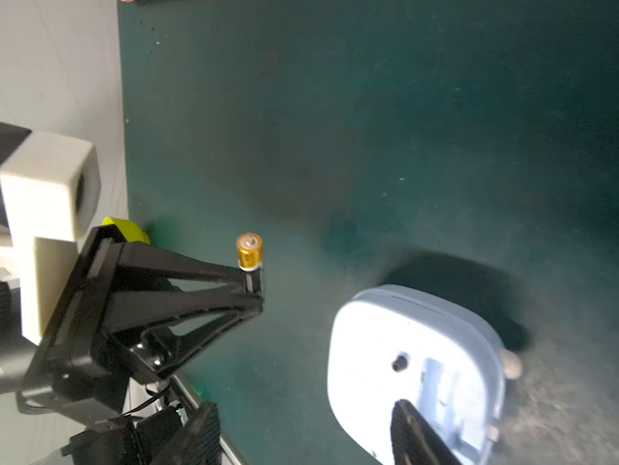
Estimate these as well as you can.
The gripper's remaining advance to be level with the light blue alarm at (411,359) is 5.2 centimetres.
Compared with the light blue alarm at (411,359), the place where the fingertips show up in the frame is lower.
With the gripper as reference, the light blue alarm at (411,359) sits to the right.
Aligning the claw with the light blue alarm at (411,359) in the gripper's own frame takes 5.9 centimetres right and 2.6 centimetres down.
